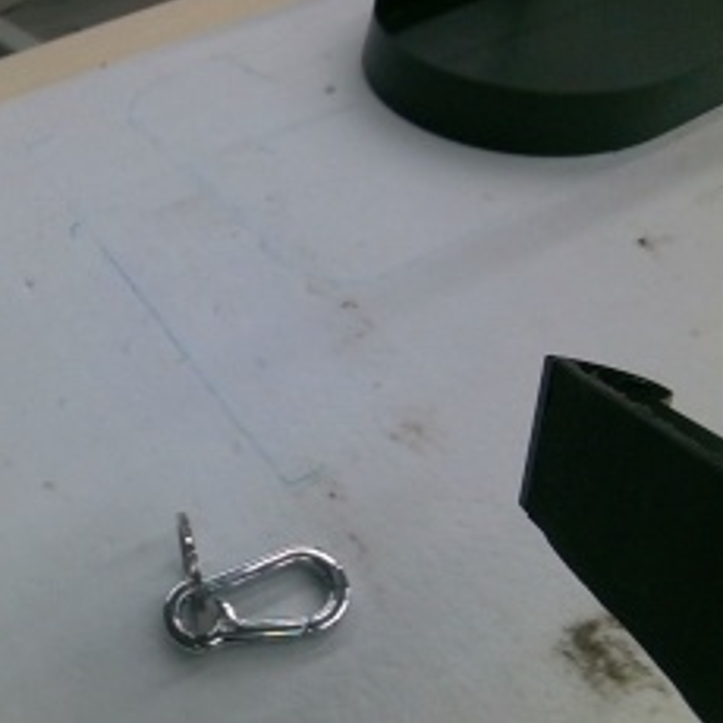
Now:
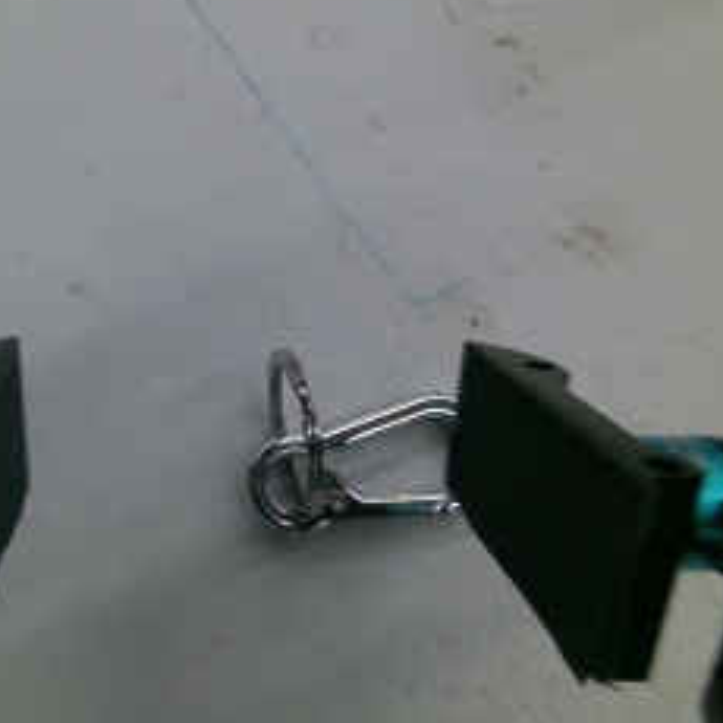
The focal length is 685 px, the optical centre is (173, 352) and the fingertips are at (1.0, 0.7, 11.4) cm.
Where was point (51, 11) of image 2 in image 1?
[38, 298]
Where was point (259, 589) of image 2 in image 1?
[175, 702]
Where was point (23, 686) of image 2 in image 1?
out of view
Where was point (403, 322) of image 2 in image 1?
[280, 497]
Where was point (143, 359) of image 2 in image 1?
[93, 533]
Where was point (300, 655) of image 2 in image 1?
out of view
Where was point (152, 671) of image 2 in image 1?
out of view
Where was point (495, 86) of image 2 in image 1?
[342, 334]
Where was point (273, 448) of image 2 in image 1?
[182, 588]
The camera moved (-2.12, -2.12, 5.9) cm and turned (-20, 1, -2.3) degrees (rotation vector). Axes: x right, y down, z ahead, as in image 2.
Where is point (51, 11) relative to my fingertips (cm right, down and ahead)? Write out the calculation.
Match in image 1: (38, 298)
Lens distortion: small
Corrected for the turn = (38, 298) rotated by (20, -1, 2.3) degrees = (19, 33)
Disparity in x = 19 - 51 = -32 px
Pixels from centre = 19 - 173 = -154 px
Depth = (focal length * move right - pixels from centre * move ahead) / disparity = (685 * (-2.12) - (-154) * 5.9) / (-32) = (-1452.2 - (-908.6)) / (-32) = -543.6 / (-32) = 17.0 cm
Right of the camera = (x - centre x) * depth / focal length = (51 - 173) * 17.0 / 685 = -3.0 cm
Down from the camera = (y - centre y) * depth / focal length = (11 - 352) * 17.0 / 685 = -8.5 cm
From the fingertips = (right, down, depth) - fingertips = (-3.0, -8.5, 17.0) - (1.0, 0.7, 11.4) = (-4.0, -9.2, 5.6) cm
Is that point where the fingertips would close? no
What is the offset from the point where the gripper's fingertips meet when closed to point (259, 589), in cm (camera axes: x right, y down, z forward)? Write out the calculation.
Match in image 1: (175, 702)
Lens distortion: small
Corrected for the turn = (175, 702) rotated by (20, -1, 2.3) degrees = (155, 437)
Disparity in y = 437 - 589 = -152 px
Pixels from centre = 437 - 352 = 85 px
Depth = (focal length * move down - pixels from centre * move ahead) / disparity = (685 * (-2.12) - 85 * 5.9) / (-152) = (-1452.2 - 501.5) / (-152) = -1953.7 / (-152) = 12.9 cm
Right of the camera = (x - centre x) * depth / focal length = (259 - 173) * 12.9 / 685 = 1.6 cm
Down from the camera = (y - centre y) * depth / focal length = (589 - 352) * 12.9 / 685 = 4.5 cm
From the fingertips = (right, down, depth) - fingertips = (1.6, 4.5, 12.9) - (1.0, 0.7, 11.4) = (0.6, 3.8, 1.5) cm
Is that point where the fingertips would close? no
